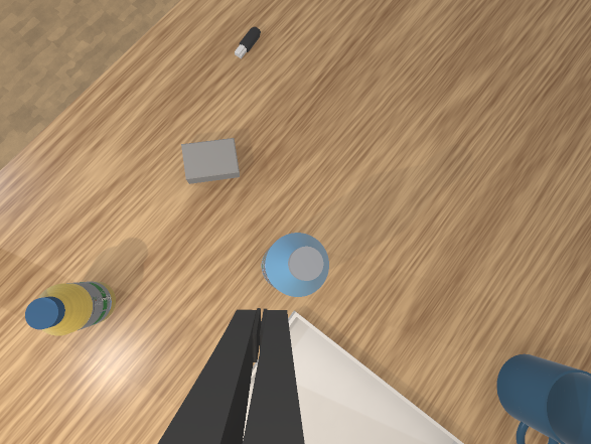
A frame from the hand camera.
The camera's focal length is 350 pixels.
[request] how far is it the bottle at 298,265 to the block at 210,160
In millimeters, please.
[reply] around 228 mm
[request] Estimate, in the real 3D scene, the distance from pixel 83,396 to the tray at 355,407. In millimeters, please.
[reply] around 346 mm
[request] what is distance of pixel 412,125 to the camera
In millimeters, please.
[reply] around 542 mm
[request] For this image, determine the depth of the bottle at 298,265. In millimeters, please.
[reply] around 309 mm
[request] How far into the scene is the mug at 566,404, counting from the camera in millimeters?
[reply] around 494 mm
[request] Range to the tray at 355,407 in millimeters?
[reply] around 473 mm
